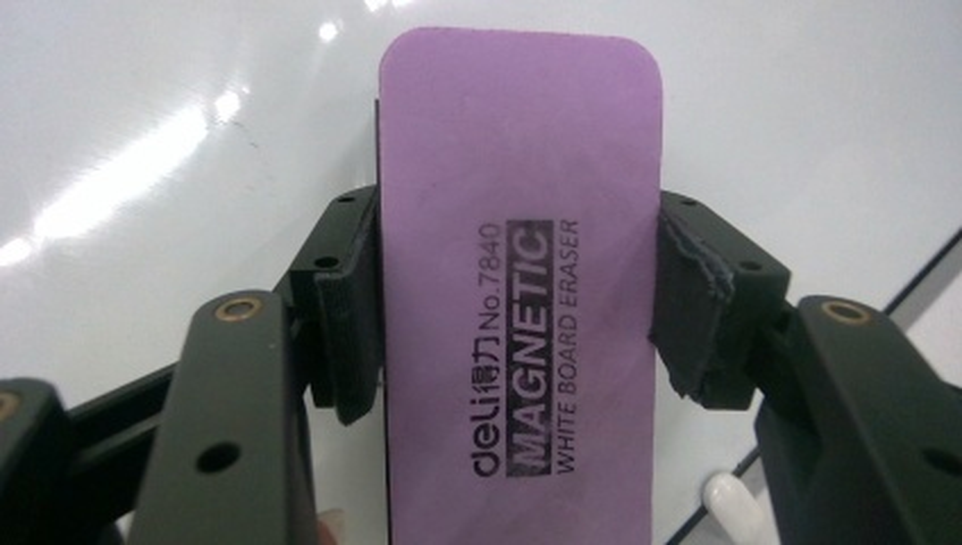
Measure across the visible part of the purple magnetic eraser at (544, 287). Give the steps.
Real size ≈ 5.4 cm
Endpoints: (384, 287), (652, 287)
Apparent size = 652 − 384 = 268 px
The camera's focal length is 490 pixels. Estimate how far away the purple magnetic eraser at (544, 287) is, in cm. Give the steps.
Depth = focal length × real size ÷ apparent size = 490 × 5.4 ÷ 268 = 9.9 cm
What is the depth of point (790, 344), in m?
0.07
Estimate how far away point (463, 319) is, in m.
0.10
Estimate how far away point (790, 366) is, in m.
0.07
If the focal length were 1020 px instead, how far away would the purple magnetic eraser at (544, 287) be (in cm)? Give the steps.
Depth = focal length × real size ÷ apparent size = 1020 × 5.4 ÷ 268 = 20.6 cm
